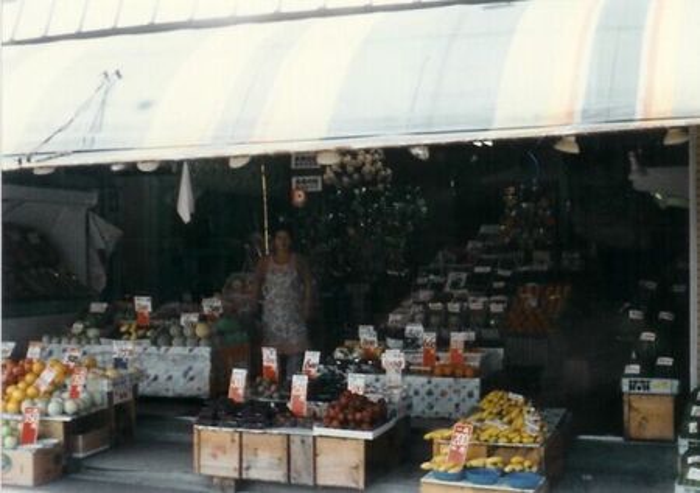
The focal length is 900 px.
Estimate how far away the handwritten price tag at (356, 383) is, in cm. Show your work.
Edge pixels: (356, 373), (356, 393)
Actual size ≈ 16.5 cm
Apparent size = 393 − 373 = 20 px
Distance from the camera = focal length × actual size ÷ apparent size = 900 × 16.5 ÷ 20 = 742.5 cm
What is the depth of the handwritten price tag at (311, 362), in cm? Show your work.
Edge pixels: (313, 350), (309, 377)
Actual size ≈ 22.9 cm
Apparent size = √((313 − 309)² + (377 − 350)²) = 27 px
Distance from the camera = focal length × actual size ÷ apparent size = 900 × 22.9 ÷ 27 = 763.3 cm
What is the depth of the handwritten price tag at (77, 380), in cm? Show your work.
Edge pixels: (81, 366), (73, 399)
Actual size ≈ 28.8 cm
Apparent size = √((81 − 73)² + (399 − 366)²) = 34 px
Distance from the camera = focal length × actual size ÷ apparent size = 900 × 28.8 ÷ 34 = 762.4 cm
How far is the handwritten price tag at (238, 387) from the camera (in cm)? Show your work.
Edge pixels: (239, 368), (236, 402)
Actual size ≈ 28.4 cm
Apparent size = √((239 − 236)² + (402 − 368)²) = 34 px
Distance from the camera = focal length × actual size ÷ apparent size = 900 × 28.4 ÷ 34 = 751.8 cm
